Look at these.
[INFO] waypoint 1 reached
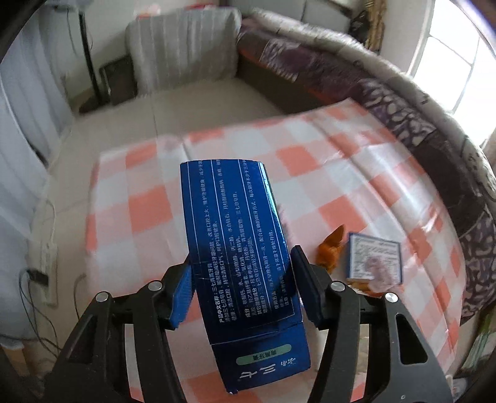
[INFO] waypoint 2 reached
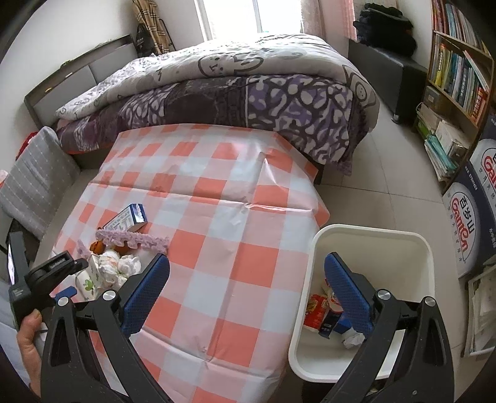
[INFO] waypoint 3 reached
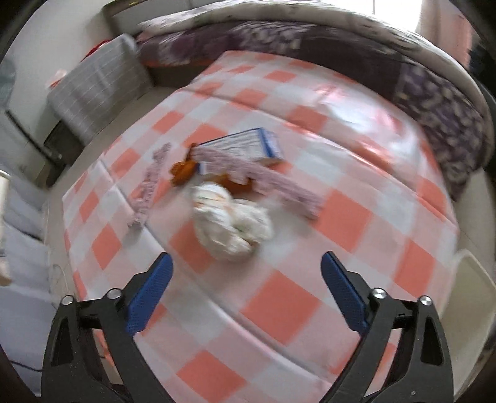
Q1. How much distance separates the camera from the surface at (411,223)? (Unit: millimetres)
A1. 167 mm

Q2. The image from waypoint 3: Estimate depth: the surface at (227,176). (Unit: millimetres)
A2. 219 mm

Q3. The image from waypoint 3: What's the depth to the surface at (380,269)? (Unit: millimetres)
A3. 155 mm

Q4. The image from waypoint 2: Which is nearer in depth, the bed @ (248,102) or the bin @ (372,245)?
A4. The bin

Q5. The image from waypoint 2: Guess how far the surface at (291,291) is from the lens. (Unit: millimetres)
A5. 221 mm

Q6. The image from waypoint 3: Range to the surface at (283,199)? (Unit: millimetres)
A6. 212 mm

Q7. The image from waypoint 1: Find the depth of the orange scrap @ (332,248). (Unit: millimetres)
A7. 190 mm

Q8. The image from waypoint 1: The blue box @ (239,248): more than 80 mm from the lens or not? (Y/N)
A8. Y

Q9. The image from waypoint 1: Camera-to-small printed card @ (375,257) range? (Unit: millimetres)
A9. 187 mm

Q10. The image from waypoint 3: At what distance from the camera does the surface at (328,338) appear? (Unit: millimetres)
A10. 136 mm

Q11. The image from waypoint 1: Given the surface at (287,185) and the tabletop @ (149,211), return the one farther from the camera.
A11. The surface at (287,185)

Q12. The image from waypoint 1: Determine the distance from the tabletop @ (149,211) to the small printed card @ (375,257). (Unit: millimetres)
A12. 283 mm

